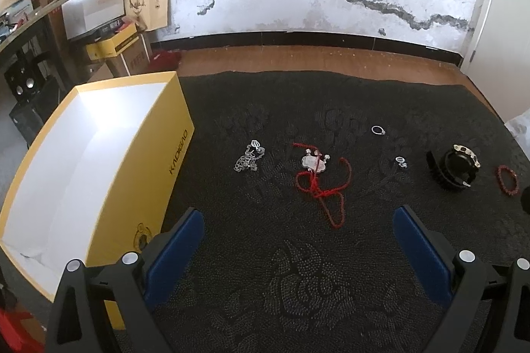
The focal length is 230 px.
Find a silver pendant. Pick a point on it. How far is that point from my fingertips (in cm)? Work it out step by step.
Where the fingertips would meet: at (295, 203), depth ≈ 13.1 cm
Silver pendant: at (308, 162), depth ≈ 30.3 cm
Forward = object depth - fingertip depth = 30.3 - 13.1 = 17.2 cm
Right of the fingertips ≈ 1.7 cm
Down from the fingertips ≈ -0.9 cm
Straight-line distance = sqrt(forward^2 + right^2 + down^2) = sqrt(17.2^2 + 1.7^2 + (-0.9)^2) = 17.3 cm
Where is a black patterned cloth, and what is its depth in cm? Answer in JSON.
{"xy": [281, 301], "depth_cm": 19.1}
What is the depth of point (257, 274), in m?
0.21
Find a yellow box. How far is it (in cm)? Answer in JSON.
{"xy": [105, 48], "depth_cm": 87.7}
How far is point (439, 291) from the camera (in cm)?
5.7
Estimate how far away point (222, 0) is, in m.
1.25
